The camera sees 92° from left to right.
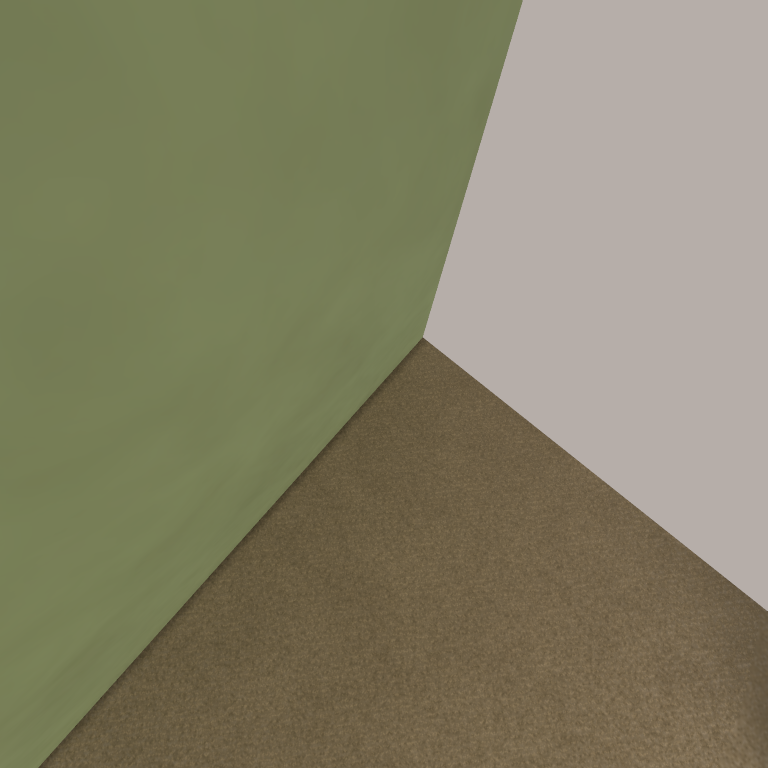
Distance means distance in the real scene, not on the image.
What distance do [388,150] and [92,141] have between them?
387mm

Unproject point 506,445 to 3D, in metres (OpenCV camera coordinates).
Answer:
(0.571, 0.287, 1.730)

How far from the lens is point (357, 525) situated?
163.8 cm

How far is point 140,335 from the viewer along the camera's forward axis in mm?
394

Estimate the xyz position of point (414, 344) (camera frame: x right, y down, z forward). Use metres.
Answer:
(0.149, -0.193, 1.809)

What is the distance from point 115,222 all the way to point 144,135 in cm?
7.0

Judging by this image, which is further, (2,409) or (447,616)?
(447,616)

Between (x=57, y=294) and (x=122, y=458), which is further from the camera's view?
(x=122, y=458)

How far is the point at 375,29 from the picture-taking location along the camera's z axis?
14.64 inches

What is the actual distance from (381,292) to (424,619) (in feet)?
4.516

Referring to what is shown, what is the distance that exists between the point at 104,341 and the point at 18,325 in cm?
7.5

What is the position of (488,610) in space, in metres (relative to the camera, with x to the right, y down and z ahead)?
(0.439, 0.952, 1.559)

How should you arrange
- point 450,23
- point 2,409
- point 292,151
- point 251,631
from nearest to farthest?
point 2,409, point 292,151, point 450,23, point 251,631

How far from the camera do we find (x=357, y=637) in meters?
1.531

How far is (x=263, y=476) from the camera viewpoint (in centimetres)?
119.3

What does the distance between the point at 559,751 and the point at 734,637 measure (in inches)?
34.12

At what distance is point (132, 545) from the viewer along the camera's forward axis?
73.8 centimetres

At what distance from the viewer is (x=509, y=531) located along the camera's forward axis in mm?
1637

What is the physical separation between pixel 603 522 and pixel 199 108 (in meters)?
1.948

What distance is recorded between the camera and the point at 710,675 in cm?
150.8

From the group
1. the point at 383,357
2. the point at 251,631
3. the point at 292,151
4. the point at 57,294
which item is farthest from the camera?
the point at 251,631

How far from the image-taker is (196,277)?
40.2cm

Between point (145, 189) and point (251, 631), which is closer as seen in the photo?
point (145, 189)
